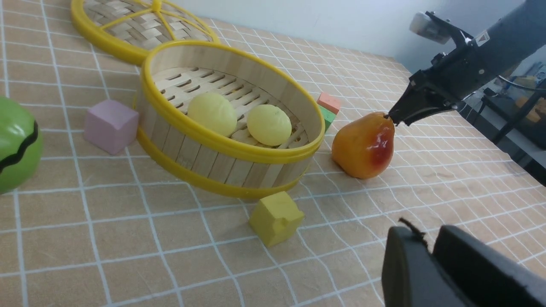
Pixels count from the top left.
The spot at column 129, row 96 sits 45.7 centimetres from the camera.
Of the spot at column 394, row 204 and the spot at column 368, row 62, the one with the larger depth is the spot at column 368, row 62.
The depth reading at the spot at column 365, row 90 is 83.2 centimetres.
